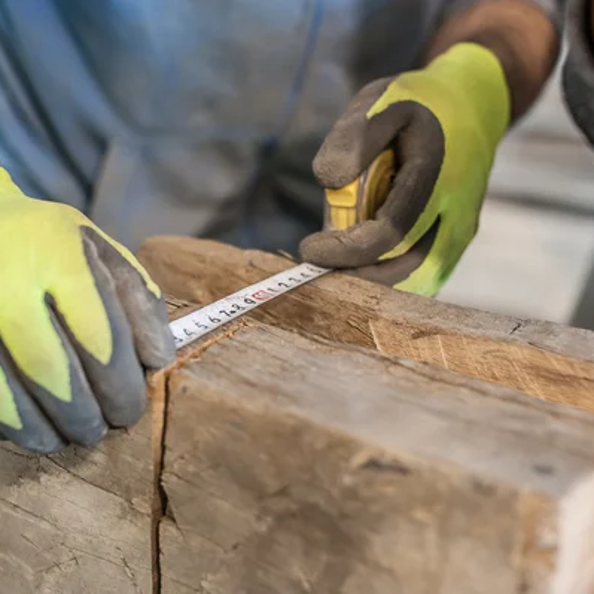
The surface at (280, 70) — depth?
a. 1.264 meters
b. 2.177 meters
a
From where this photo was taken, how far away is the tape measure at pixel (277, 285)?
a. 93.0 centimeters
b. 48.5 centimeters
a
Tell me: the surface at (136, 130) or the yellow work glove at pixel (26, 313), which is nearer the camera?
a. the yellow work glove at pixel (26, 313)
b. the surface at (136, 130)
a
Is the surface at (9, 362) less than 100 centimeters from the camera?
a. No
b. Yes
b
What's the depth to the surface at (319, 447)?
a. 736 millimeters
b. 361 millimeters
a
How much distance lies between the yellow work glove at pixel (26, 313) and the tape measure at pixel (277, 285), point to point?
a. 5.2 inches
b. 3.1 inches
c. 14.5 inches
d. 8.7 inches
d
